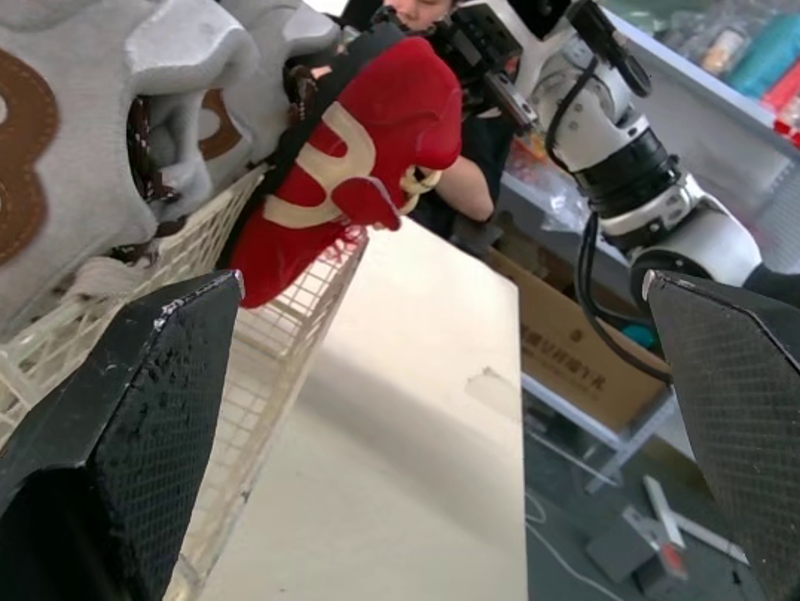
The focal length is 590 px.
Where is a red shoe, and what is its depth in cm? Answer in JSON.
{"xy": [393, 124], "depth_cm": 24.2}
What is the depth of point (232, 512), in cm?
16.5
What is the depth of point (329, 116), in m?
0.244
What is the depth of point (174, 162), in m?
0.173
